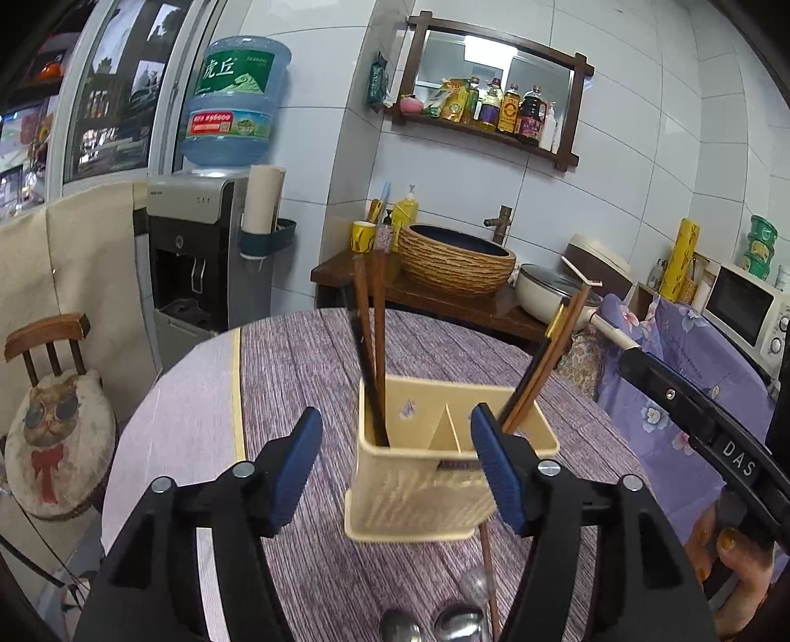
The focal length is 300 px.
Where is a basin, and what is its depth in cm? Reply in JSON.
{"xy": [457, 257], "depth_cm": 77.9}
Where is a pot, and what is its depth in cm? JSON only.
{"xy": [553, 297], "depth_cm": 74.5}
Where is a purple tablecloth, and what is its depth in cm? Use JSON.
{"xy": [306, 376], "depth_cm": 42.7}
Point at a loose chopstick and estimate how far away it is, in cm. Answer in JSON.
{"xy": [488, 573], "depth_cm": 21.2}
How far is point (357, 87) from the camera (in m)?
0.665
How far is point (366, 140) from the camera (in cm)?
90.4
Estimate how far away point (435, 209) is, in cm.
112.5
